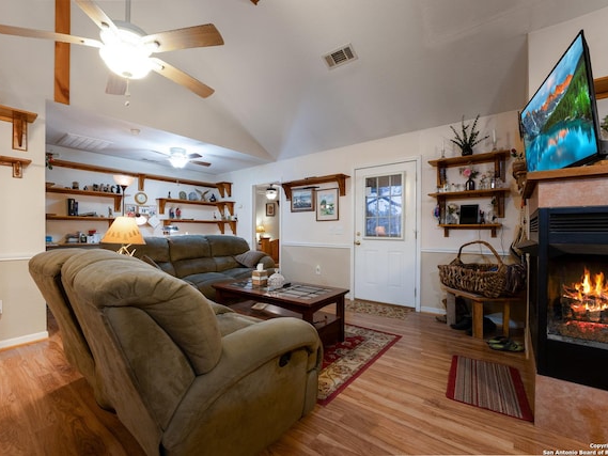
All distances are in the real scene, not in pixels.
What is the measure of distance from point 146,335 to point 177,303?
0.15m

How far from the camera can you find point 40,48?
2.73 m

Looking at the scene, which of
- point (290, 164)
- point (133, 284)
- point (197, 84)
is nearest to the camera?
point (133, 284)

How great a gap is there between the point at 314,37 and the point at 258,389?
326cm

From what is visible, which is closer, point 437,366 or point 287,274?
point 437,366

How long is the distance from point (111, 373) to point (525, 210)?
3600 millimetres

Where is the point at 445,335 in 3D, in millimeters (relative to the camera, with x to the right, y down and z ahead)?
(1424, 1096, 2946)

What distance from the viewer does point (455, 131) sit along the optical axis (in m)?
3.58

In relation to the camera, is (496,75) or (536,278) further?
(496,75)

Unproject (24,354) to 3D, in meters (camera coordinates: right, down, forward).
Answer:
(-2.50, 1.13, 2.43)

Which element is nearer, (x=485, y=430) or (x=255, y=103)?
(x=485, y=430)

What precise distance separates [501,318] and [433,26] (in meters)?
3.13

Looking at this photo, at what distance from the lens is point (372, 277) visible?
4236mm

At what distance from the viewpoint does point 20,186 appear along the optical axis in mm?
2647

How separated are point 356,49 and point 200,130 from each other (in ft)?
7.83

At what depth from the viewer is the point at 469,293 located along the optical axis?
2963mm

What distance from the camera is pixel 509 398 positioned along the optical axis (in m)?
1.86

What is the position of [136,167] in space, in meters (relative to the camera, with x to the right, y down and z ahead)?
(-3.05, -1.10, 5.02)

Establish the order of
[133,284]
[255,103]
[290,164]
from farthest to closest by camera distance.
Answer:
[290,164] → [255,103] → [133,284]

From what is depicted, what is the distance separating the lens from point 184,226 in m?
5.68

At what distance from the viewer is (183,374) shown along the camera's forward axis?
1.02 meters

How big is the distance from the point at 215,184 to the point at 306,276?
298cm

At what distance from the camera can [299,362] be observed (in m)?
1.51
